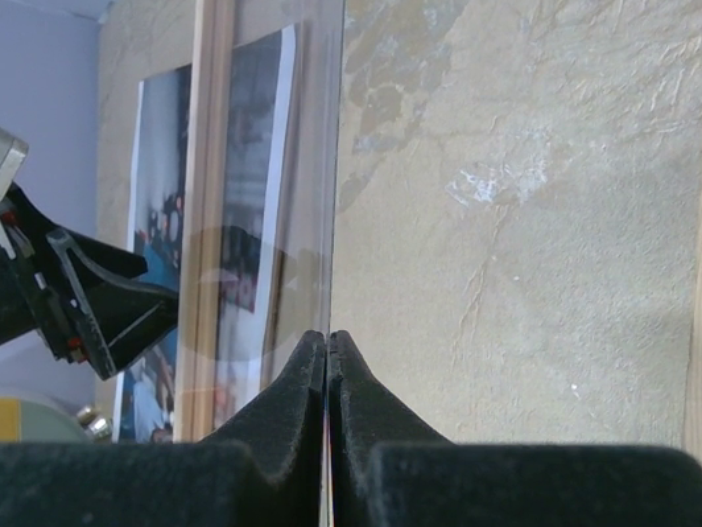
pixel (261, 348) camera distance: 13 inches
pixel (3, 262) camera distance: 13 inches
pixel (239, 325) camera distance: 14 inches
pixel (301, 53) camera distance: 13 inches
